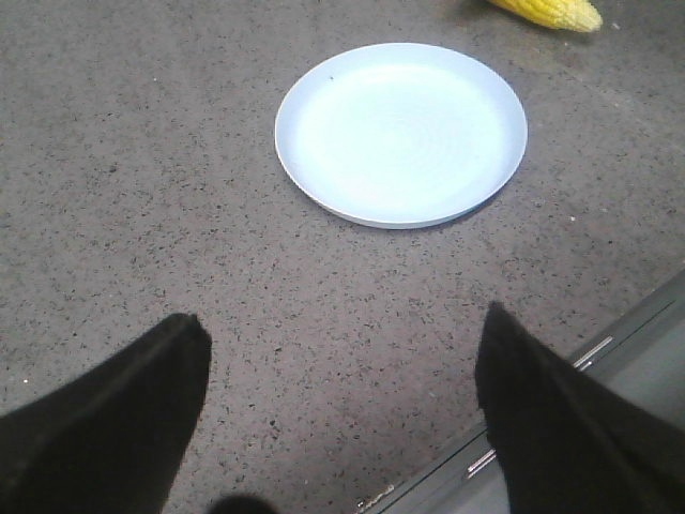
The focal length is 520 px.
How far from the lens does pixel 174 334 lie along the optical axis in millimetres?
99

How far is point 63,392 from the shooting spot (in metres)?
0.079

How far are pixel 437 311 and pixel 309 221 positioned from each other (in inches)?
4.22

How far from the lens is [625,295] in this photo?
12.61 inches

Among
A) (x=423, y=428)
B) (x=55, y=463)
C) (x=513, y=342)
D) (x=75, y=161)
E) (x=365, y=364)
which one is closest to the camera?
(x=55, y=463)

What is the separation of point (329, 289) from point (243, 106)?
189 mm

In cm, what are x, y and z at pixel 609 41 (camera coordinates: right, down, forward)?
(22.8, -16.4, 45.3)

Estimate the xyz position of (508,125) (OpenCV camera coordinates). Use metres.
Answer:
(0.122, -0.079, 0.388)

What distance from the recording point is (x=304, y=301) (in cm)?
33.0

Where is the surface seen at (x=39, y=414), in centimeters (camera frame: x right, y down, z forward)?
(-4.2, 2.5, 7.3)

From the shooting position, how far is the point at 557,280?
328mm

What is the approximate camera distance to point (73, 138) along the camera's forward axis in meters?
0.426

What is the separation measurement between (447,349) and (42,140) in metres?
0.356

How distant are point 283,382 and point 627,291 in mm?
214

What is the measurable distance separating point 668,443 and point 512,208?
303mm

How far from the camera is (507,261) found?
33.7 cm

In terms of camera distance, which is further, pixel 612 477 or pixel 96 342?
pixel 96 342

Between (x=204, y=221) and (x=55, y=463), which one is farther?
(x=204, y=221)

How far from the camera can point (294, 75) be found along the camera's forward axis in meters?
0.453

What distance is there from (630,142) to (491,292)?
16.8 cm

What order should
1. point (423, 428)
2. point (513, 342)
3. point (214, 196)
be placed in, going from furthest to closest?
point (214, 196)
point (423, 428)
point (513, 342)

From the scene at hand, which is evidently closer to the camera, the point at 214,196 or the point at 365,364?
the point at 365,364

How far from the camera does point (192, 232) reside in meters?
0.365
